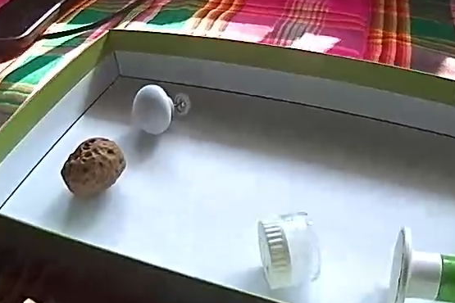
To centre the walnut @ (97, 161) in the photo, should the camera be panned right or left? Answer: left
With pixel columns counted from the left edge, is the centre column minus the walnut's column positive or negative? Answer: positive
